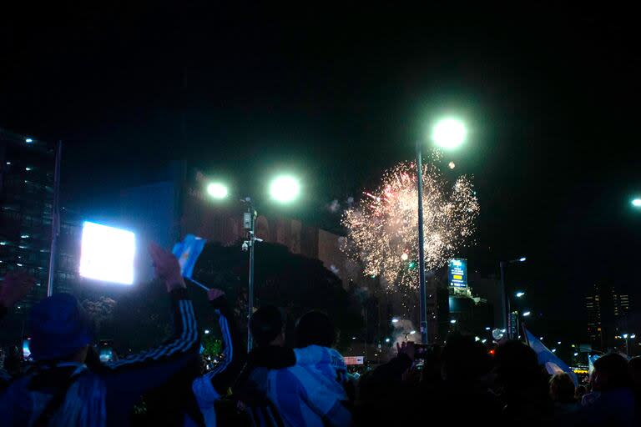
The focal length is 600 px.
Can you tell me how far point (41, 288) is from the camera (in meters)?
59.3

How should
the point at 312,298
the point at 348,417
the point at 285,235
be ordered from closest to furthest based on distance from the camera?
1. the point at 348,417
2. the point at 312,298
3. the point at 285,235

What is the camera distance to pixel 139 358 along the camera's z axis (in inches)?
102

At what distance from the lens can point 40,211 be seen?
6556cm

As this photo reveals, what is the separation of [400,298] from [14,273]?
68940 mm

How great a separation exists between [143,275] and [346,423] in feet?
142

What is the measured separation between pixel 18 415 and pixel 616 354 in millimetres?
4388

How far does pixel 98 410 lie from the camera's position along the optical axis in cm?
245

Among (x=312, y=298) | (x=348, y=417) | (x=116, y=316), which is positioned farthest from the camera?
(x=312, y=298)

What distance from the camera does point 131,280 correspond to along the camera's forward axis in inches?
1334

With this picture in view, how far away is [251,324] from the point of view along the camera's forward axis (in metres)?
4.16

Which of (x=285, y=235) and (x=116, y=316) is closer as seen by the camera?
(x=116, y=316)

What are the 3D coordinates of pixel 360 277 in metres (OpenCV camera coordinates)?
(5.02, 7.91, 73.94)

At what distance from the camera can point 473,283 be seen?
79.9 metres

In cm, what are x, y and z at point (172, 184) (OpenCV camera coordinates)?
(-1247, -242, 5022)

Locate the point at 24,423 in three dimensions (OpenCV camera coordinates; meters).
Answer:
(-1.22, 0.87, 2.46)

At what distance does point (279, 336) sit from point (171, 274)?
1.38m

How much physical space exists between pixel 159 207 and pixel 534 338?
4301 centimetres

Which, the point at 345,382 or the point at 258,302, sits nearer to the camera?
the point at 345,382

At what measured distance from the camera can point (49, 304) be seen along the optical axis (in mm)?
2551

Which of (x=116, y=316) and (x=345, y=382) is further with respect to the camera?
(x=116, y=316)

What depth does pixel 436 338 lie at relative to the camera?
2355 inches

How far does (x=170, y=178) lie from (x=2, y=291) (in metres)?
48.7
